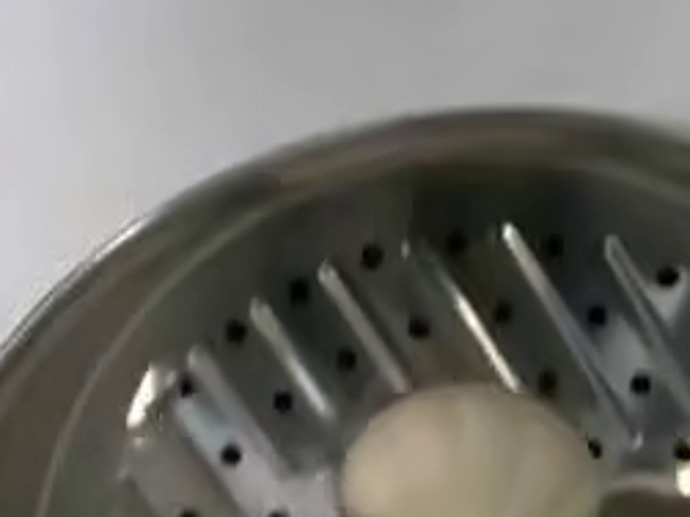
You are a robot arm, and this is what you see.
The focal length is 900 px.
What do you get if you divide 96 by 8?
Dividing 96 by 8 gives 12.

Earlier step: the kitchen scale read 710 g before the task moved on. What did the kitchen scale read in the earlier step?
710 g

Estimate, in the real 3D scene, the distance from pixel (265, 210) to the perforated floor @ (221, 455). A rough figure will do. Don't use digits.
Eight centimetres

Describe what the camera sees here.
A round, shiny metal container with a raised rim sits on a pale, plain surface. Its base has small dark holes and long raised ridges. A smooth cream-coloured rounded object rests inside near the bottom of the view, and the picture is somewhat blurry.

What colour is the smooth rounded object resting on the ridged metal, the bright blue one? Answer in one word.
Cream

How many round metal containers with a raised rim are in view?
Just one

